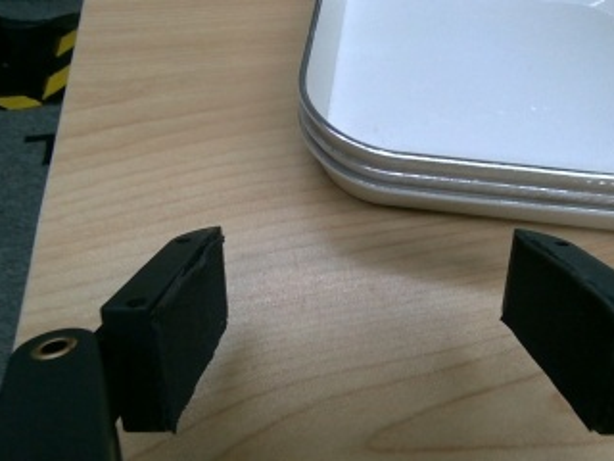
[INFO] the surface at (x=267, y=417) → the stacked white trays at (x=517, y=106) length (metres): 0.14
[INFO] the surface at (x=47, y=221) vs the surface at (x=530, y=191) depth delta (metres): 0.03
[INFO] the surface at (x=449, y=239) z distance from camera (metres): 0.13
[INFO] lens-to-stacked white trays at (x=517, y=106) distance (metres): 0.15
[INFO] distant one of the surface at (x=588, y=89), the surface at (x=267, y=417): surface at (x=588, y=89)
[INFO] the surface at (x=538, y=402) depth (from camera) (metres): 0.11
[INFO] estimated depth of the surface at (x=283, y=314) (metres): 0.12
